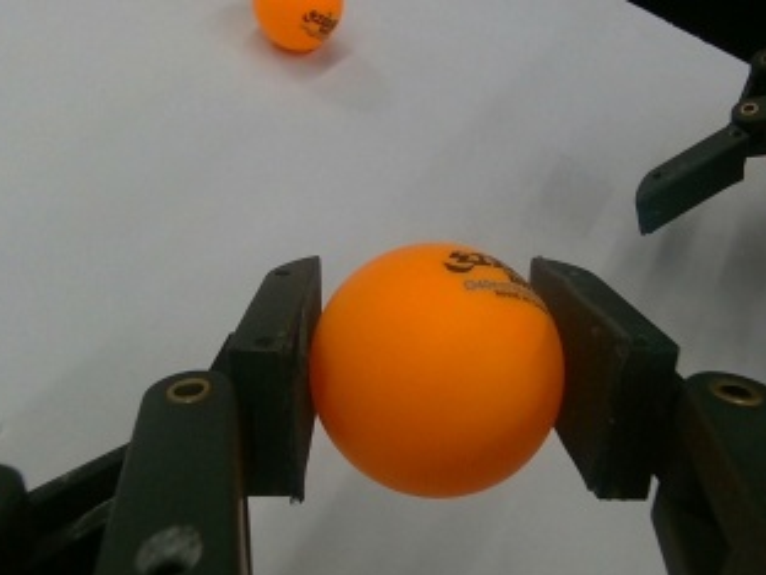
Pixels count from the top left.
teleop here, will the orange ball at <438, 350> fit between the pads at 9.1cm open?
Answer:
Yes
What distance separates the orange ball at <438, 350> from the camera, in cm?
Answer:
Around 7.7cm
